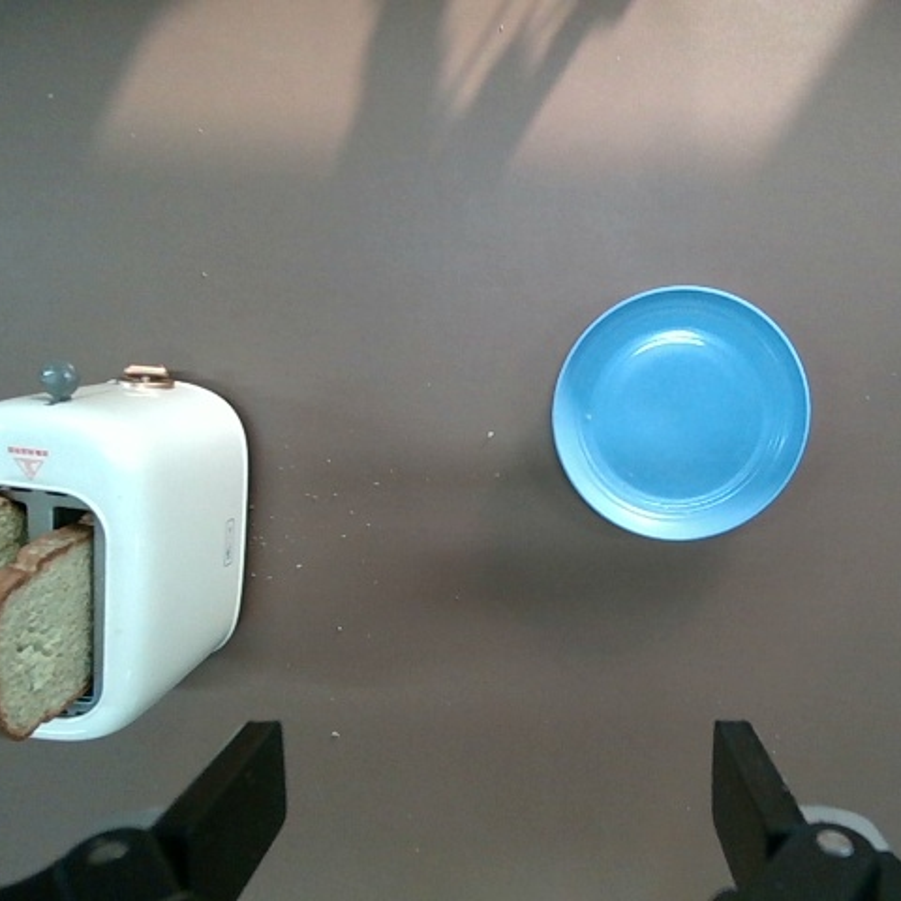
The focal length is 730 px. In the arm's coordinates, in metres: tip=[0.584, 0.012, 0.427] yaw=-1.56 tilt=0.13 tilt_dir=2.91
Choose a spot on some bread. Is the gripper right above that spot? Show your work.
Bread: at (25, 642)
Where the gripper would land: (550, 419)
Error right in the image ≈ -0.290 m
Error up in the image ≈ -0.087 m
Image right, in the arm's axes = (cos(yaw), sin(yaw)) = (cos(-1.56), sin(-1.56)) = (0.011, -1.000)
Image up, in the arm's axes = (-sin(yaw), cos(yaw)) = (1.000, 0.011)
Move = error right × image right + error up × image up = -0.290 × (0.011, -1.000) + (-0.087) × (1.000, 0.011) = (-0.090, 0.289) m
Goal = tip + move = (0.584, 0.012) + (-0.090, 0.289) = (0.494, 0.301) m
Length of the move = √((-0.090)² + 0.289²) = 0.303 m
Lined up (within 0.02 m)? 0.303 ≥ 0.02, so no
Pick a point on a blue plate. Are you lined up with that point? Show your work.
Blue plate: at (680, 398)
Where the gripper would land: (550, 419)
Error right in the image ≈ 0.103 m
Error up in the image ≈ 0.017 m
Image right, in the arm's axes = (cos(yaw), sin(yaw)) = (cos(-1.56), sin(-1.56)) = (0.011, -1.000)
Image up, in the arm's axes = (-sin(yaw), cos(yaw)) = (1.000, 0.011)
Move = error right × image right + error up × image up = 0.103 × (0.011, -1.000) + 0.017 × (1.000, 0.011) = (0.018, -0.103) m
Goal = tip + move = (0.584, 0.012) + (0.018, -0.103) = (0.602, -0.091) m
Length of the move = √(0.018² + (-0.103)²) = 0.105 m
Lined up (within 0.02 m)? 0.105 ≥ 0.02, so no
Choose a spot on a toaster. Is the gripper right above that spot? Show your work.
Toaster: at (141, 451)
Where the gripper would land: (550, 419)
Error right in the image ≈ -0.250 m
Error up in the image ≈ 0.008 m, ignoring height (the point only appears below the landing spot because of the viewpoint)
Image right, in the arm's axes = (cos(yaw), sin(yaw)) = (cos(-1.56), sin(-1.56)) = (0.011, -1.000)
Image up, in the arm's axes = (-sin(yaw), cos(yaw)) = (1.000, 0.011)
Move = error right × image right + error up × image up = -0.250 × (0.011, -1.000) + 0.008 × (1.000, 0.011) = (0.005, 0.250) m
Goal = tip + move = (0.584, 0.012) + (0.005, 0.250) = (0.589, 0.262) m
Length of the move = √(0.005² + 0.250²) = 0.250 m
Lined up (within 0.02 m)? 0.250 ≥ 0.02, so no
